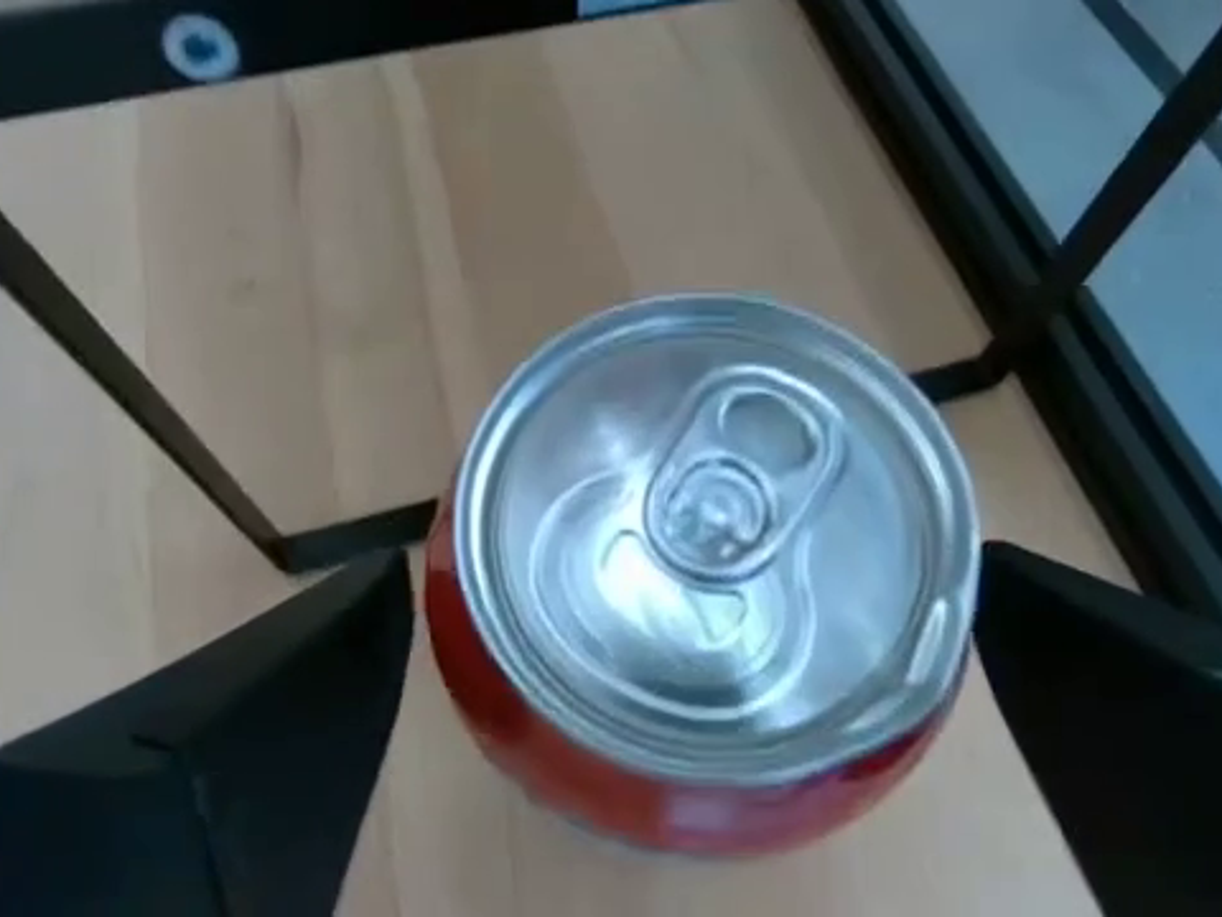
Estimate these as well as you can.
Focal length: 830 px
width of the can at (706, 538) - 2.1 inches
